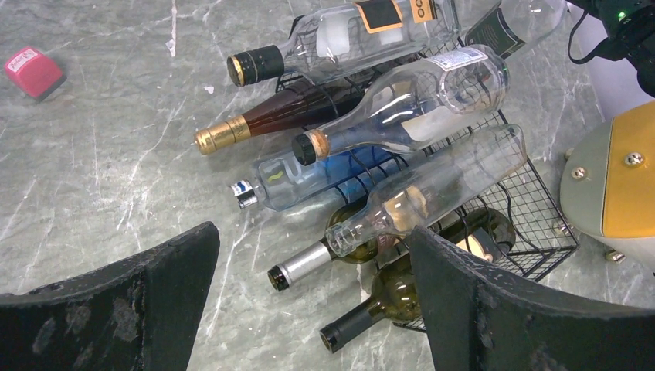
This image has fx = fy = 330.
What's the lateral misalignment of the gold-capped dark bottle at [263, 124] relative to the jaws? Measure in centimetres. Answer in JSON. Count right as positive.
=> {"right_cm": -7.4}
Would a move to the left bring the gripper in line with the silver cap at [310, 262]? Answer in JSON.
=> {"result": true}
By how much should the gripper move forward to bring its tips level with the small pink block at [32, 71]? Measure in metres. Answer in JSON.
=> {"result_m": 0.239}
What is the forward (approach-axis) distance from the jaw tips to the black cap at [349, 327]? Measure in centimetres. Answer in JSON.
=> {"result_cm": 3.4}
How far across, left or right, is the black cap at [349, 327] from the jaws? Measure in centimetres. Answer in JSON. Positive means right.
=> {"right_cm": 3.2}
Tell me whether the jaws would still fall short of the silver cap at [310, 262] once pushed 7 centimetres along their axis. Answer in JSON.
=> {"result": true}
